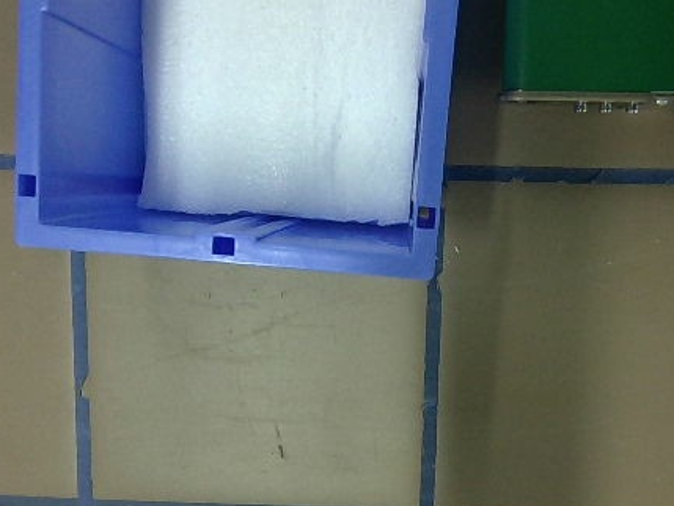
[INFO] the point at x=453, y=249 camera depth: 48 cm
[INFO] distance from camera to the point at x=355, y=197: 45 cm
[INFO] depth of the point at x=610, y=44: 39 cm
